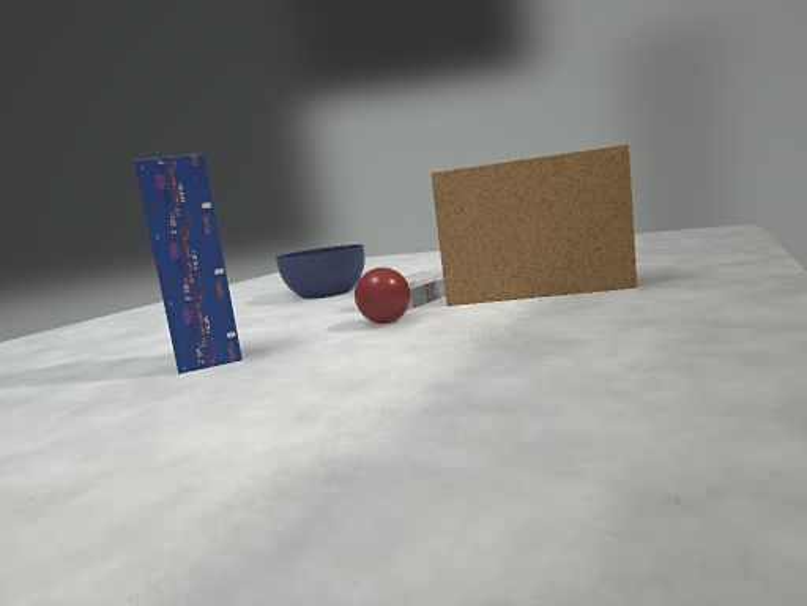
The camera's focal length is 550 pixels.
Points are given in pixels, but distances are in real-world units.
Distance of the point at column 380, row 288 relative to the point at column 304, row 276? 26 centimeters
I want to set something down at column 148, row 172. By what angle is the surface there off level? 90°
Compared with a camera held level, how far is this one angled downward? 10°
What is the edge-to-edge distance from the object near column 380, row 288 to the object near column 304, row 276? 19 centimeters
